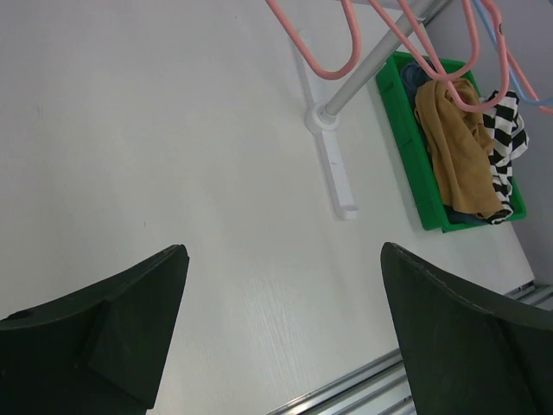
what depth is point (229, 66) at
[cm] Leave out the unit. 56.8
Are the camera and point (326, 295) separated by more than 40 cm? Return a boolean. True
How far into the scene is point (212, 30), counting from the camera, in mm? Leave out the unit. 578
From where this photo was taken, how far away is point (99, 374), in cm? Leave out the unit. 8.0
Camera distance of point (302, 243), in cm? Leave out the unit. 52.2
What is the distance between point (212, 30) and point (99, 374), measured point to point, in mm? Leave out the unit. 611
